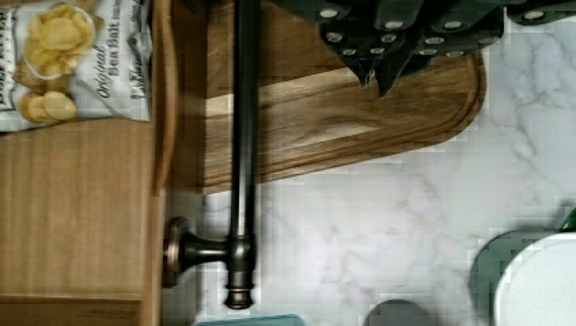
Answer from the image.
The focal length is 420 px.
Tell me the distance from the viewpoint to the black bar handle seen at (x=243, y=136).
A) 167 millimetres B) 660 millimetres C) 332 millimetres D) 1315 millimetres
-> C
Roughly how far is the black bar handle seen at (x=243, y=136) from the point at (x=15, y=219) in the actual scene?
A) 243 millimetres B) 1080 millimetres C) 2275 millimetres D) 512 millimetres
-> A
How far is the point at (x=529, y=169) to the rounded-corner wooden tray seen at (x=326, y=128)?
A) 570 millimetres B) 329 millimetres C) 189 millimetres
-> C
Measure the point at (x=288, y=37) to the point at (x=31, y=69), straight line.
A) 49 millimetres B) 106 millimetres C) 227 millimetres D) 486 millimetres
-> C
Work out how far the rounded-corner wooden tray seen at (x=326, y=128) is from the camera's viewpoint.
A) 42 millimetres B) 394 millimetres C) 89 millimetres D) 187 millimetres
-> B
